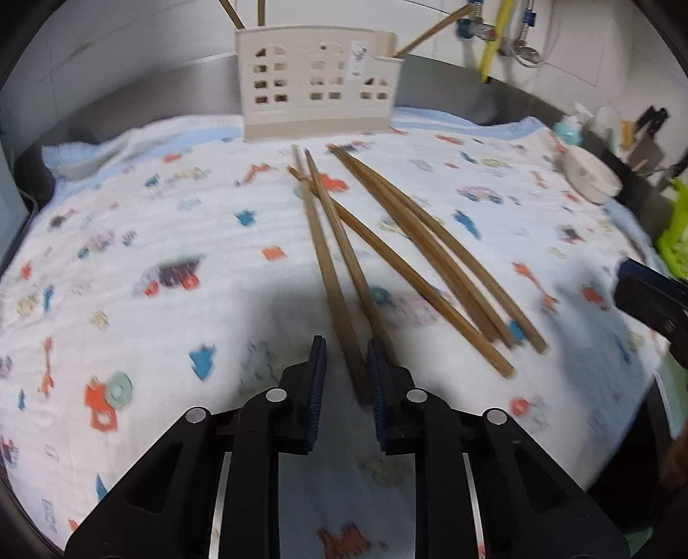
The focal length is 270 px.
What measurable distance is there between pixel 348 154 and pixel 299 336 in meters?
0.199

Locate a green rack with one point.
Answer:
(675, 232)

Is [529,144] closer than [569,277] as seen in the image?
No

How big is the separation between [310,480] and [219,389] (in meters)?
0.060

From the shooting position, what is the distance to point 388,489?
0.087 m

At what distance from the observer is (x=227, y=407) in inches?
4.07

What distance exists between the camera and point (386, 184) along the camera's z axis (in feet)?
0.716

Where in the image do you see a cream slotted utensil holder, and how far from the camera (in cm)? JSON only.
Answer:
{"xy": [318, 82], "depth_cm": 23.3}

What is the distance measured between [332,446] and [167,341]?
10.2 centimetres

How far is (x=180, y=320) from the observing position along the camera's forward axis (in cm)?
12.8

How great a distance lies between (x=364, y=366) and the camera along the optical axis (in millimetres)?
123

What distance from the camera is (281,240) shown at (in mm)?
171

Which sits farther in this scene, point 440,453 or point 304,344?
point 304,344

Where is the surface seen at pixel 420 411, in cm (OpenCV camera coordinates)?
(2.2, 4.0, 7.0)

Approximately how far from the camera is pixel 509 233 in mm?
202

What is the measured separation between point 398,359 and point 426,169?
208 mm

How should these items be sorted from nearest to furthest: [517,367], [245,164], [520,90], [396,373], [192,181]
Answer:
[396,373] → [517,367] → [192,181] → [245,164] → [520,90]

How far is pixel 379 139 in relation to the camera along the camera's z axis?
29.0 cm

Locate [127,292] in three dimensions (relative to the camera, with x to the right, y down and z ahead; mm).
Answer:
(-147, 10, 133)
